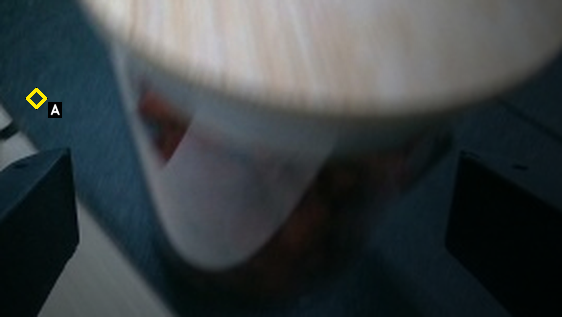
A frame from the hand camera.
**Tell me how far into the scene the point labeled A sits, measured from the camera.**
5.9 inches.

